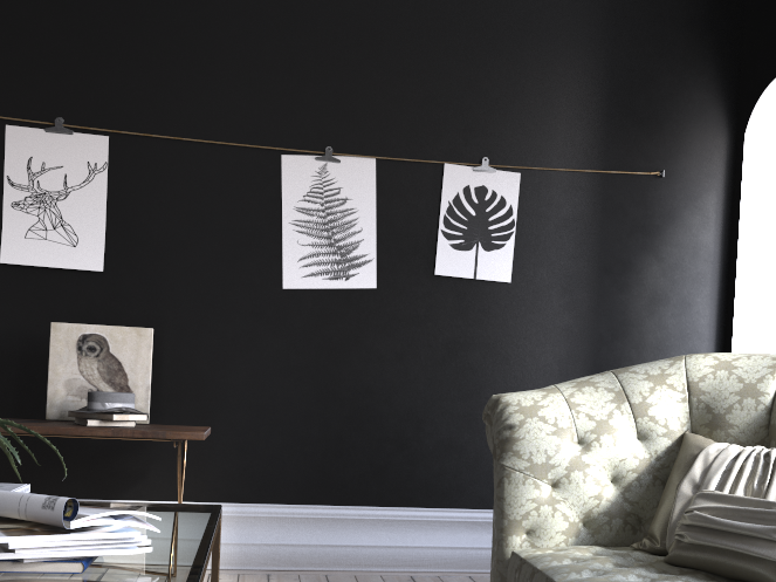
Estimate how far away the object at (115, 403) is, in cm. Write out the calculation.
Edge pixels: (81, 408), (148, 410)
Real size ≈ 28.8 cm
Size in pixels = sqrt((148 - 81)^2 + (410 - 408)^2) = 67 px
Focal length ≈ 1040 px
Distance from the camera = focal length * real size / size in pixels = 1040 * 28.8 / 67 = 447.0 cm
